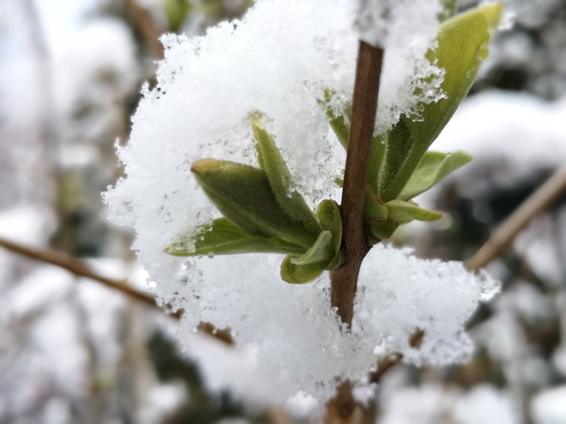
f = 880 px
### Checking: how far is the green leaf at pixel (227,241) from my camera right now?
Looks like 116 millimeters.

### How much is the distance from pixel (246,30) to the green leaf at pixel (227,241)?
About 29 millimeters.

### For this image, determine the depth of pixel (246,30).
Its depth is about 120 millimeters.

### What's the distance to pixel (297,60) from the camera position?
It's about 119 millimeters away.

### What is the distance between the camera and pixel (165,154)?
I'd say 117 millimeters.

